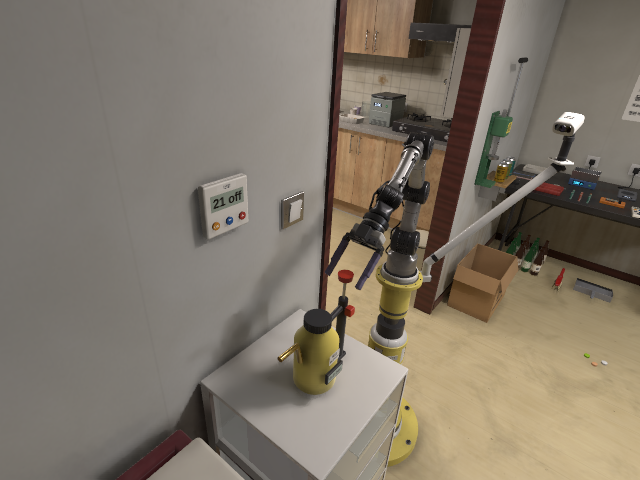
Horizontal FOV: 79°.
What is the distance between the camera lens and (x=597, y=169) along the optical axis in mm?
3011

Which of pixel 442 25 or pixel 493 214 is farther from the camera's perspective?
pixel 442 25

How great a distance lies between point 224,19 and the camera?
713 millimetres

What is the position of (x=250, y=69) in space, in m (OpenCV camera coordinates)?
(-0.142, -0.348, 0.797)

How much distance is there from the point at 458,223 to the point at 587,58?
63.86 inches

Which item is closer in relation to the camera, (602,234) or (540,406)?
(540,406)

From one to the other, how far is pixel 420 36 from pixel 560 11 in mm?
962

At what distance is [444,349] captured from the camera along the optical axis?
2.373m

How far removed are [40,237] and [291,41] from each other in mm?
624

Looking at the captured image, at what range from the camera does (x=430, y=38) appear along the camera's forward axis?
2989 mm

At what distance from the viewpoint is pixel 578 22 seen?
9.105 feet

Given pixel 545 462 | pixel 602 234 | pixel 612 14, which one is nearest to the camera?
pixel 545 462

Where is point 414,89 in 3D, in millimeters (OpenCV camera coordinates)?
(887, -1412, 3668)

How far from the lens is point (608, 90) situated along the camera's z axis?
280.5 centimetres

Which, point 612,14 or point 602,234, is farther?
point 602,234

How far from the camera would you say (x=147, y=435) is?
2.996 ft

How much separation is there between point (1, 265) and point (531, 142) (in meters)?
3.555

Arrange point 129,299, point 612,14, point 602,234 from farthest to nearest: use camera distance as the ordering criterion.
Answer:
point 602,234 → point 612,14 → point 129,299

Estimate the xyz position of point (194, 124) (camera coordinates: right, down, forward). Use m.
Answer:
(-0.236, -0.218, 0.737)

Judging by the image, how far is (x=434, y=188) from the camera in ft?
10.740

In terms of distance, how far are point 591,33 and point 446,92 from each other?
1423 mm

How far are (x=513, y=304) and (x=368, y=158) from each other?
5.619 feet

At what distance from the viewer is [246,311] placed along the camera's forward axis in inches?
41.51
